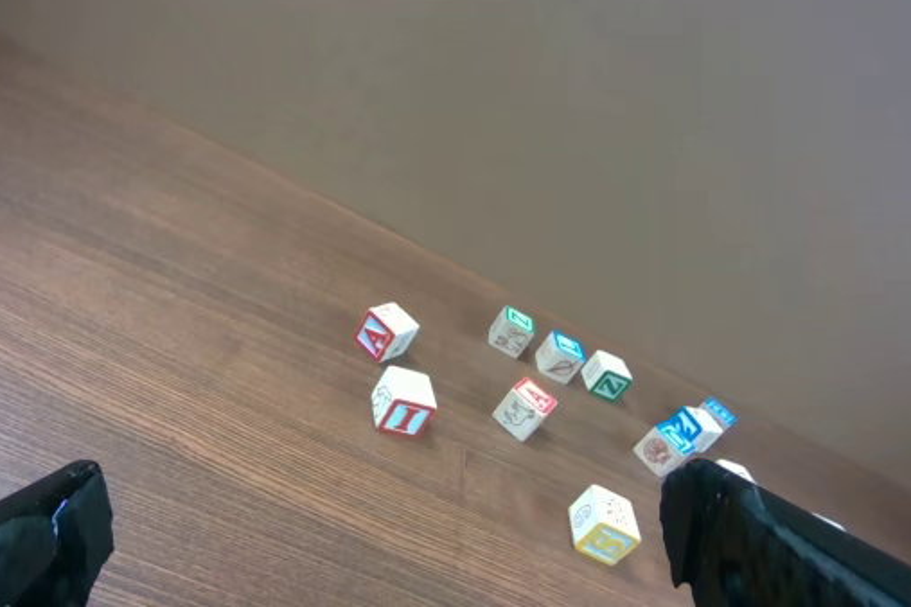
Suppose the green-faced cube located at (x=604, y=372) is moved to where the red-numbered cube located at (x=401, y=394) now sits. Which way does it go in the image, right or left?
A: right B: left
Answer: B
If the image were flipped left-to-right, on which side of the green-faced cube located at (x=604, y=372) would the red-numbered cube located at (x=401, y=394) be, right or left?
A: right B: left
Answer: A
A shout from the camera bounces off each object. Which of the cream cube located at (x=604, y=527) or the green-faced cube located at (x=604, y=372) sends its echo back quicker?
A: the green-faced cube B: the cream cube
Answer: B
If the red-numbered cube located at (x=401, y=394) is ranked as less distant from the camera than the green-faced cube located at (x=604, y=372), is that ranking wrong or correct?
A: correct B: wrong
Answer: A
